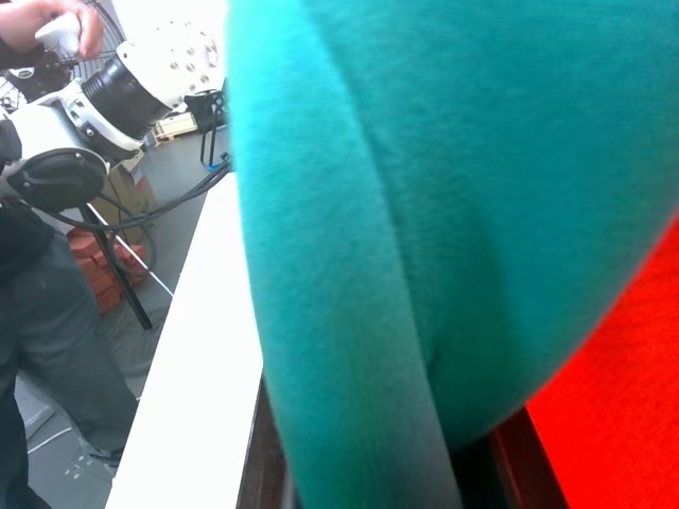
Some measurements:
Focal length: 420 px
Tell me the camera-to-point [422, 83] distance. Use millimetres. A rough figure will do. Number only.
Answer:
60
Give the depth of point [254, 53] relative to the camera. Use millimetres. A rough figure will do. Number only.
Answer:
60
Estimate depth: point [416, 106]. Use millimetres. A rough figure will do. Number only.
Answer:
61
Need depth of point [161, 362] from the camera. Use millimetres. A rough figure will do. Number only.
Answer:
347
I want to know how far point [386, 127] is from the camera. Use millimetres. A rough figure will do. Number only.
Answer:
61
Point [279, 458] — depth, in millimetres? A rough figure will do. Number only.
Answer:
63
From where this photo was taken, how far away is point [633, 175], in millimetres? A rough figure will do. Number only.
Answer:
61
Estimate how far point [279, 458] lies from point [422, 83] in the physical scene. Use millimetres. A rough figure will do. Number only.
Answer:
60
